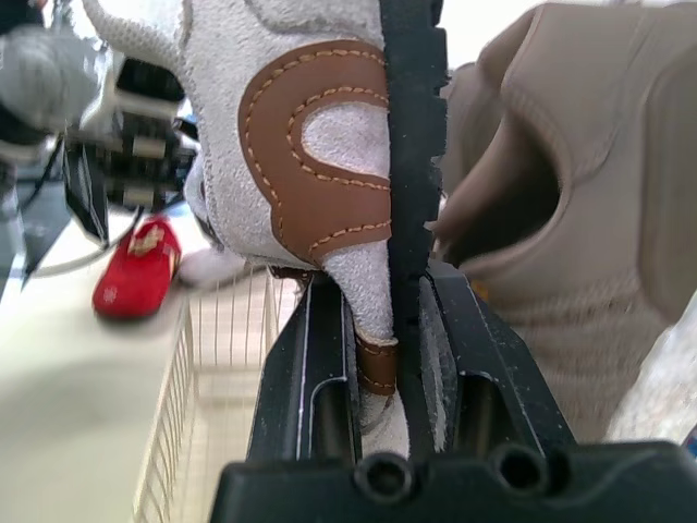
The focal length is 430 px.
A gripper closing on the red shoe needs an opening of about 7.0 centimeters.
